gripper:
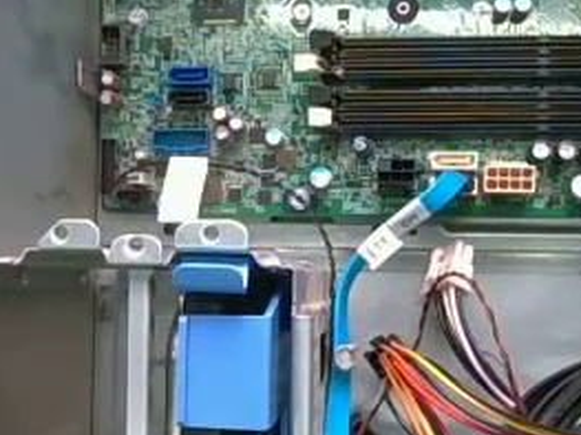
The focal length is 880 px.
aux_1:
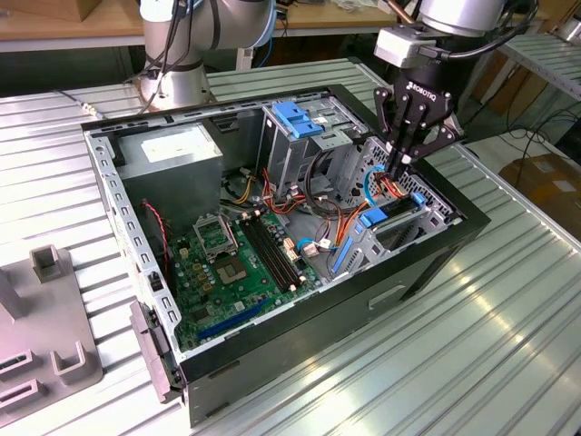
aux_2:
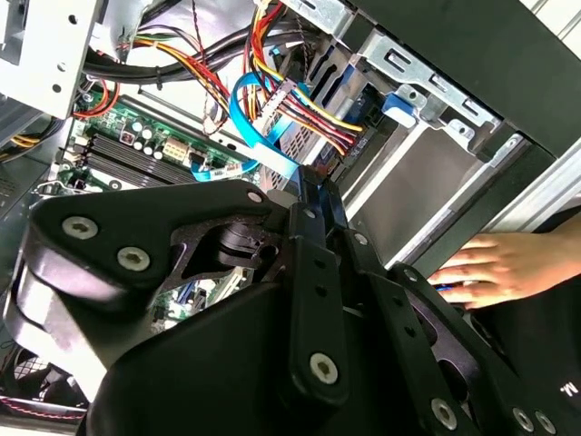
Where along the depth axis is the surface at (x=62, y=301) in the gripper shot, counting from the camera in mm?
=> 321 millimetres
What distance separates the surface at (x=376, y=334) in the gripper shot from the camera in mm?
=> 342 millimetres
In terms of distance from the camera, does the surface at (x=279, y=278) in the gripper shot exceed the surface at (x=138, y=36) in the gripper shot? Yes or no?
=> no
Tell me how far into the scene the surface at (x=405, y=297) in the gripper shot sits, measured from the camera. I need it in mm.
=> 342 millimetres
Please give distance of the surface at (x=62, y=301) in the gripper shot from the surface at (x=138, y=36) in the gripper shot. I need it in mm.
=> 110 millimetres
